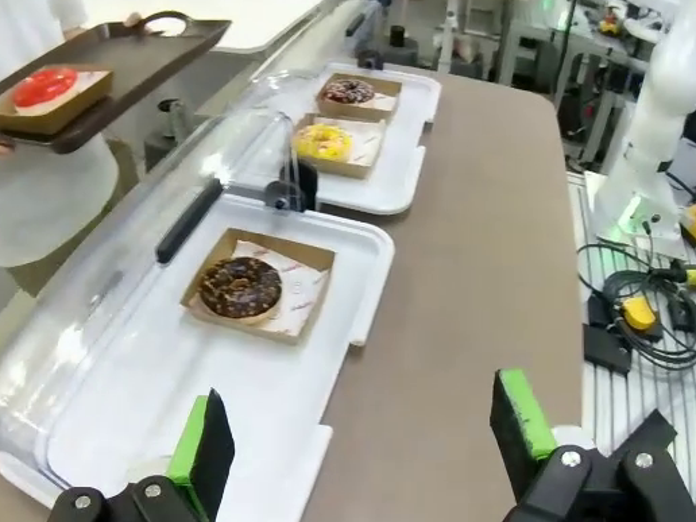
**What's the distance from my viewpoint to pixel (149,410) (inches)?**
17.4

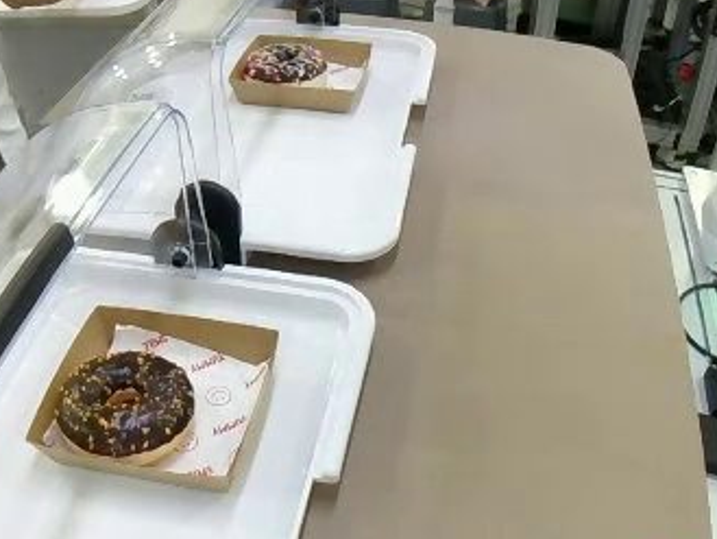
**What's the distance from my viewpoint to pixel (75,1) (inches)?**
45.5

